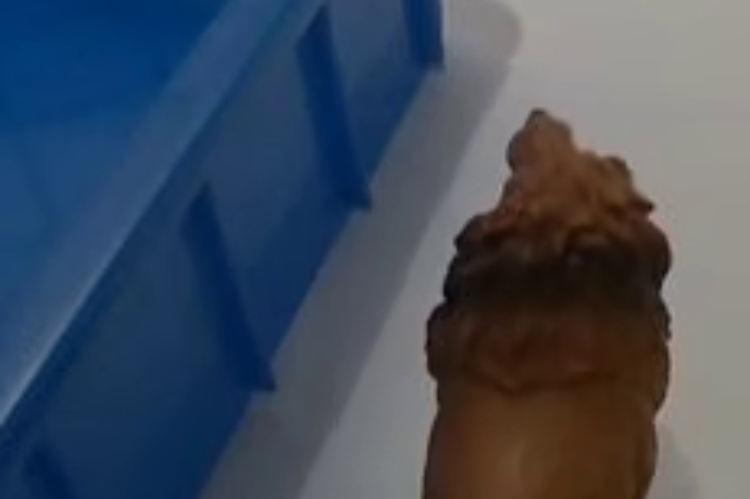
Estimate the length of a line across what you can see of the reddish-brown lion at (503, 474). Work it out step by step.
Actual size ≈ 3.1 cm
Edge pixels: (425, 466), (649, 489)
Apparent size = sqrt((649 - 425)^2 + (489 - 466)^2) = 225 px
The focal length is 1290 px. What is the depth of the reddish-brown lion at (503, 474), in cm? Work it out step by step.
Depth = focal length * actual size / apparent size = 1290 * 3.1 / 225 = 17.8 cm
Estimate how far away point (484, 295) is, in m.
0.169
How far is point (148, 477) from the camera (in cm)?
19.6
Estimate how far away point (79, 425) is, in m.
0.171
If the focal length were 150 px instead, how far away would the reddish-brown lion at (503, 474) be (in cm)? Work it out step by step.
Depth = focal length * actual size / apparent size = 150 * 3.1 / 225 = 2.1 cm
